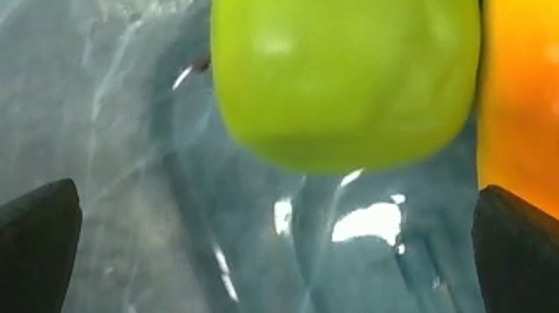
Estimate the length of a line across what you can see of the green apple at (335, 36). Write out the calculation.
True size: about 6.7 cm
Endpoints: (211, 36), (479, 36)
Size in the image = 479 - 211 = 268 px
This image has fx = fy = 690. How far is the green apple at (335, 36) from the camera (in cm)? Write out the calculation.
Distance = focal length * true size / size in the image = 690 * 6.7 / 268 = 17.2 cm
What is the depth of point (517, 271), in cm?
11.8
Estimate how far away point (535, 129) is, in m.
0.174
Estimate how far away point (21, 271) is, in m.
0.122
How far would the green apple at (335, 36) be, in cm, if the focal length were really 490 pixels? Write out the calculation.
Distance = focal length * true size / size in the image = 490 * 6.7 / 268 = 12.2 cm
